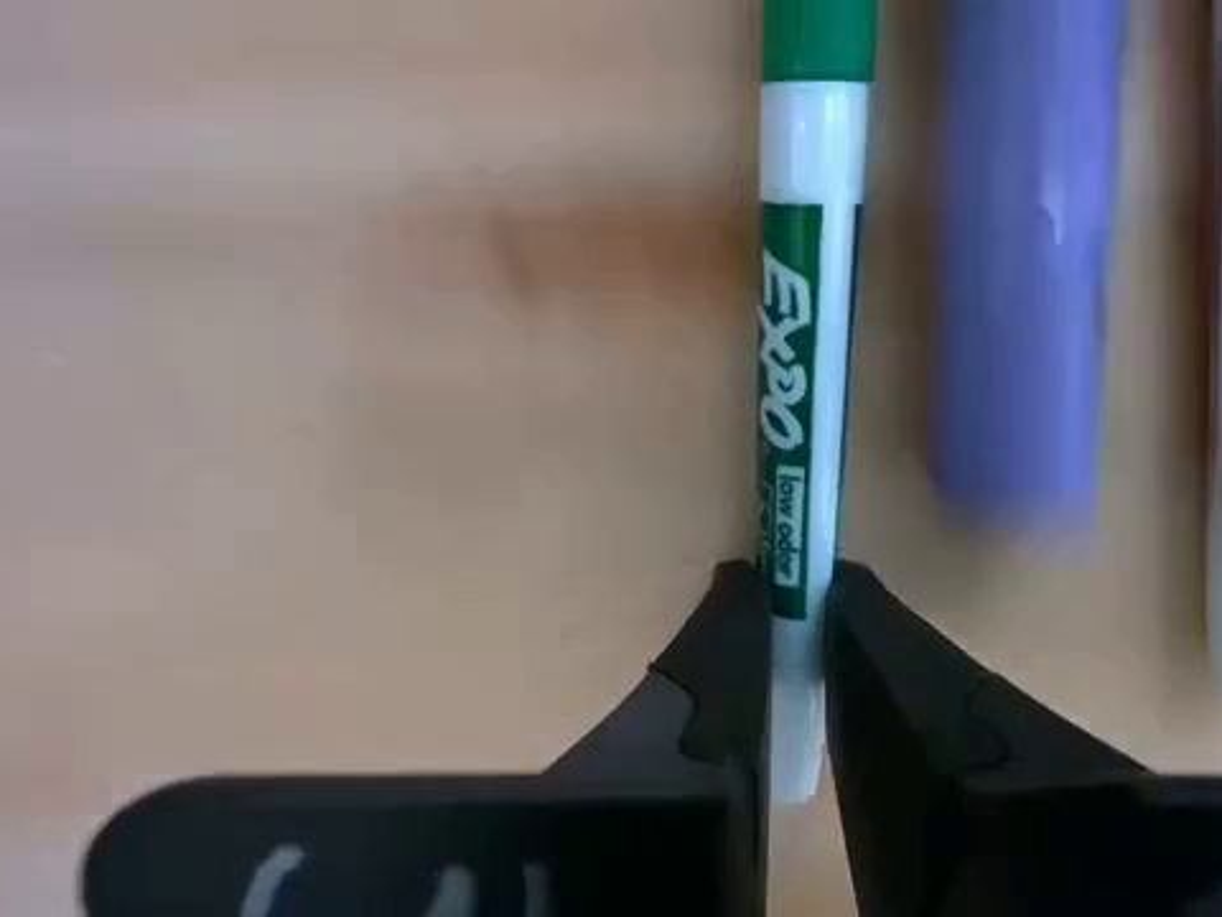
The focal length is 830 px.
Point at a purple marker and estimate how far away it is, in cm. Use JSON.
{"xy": [1032, 115], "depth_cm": 8.5}
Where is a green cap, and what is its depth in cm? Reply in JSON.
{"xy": [833, 49], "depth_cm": 8.2}
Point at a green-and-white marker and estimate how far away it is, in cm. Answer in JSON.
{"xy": [821, 169], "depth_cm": 8.5}
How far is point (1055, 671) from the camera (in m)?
0.12
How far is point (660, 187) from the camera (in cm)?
9.5
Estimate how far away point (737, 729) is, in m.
0.06
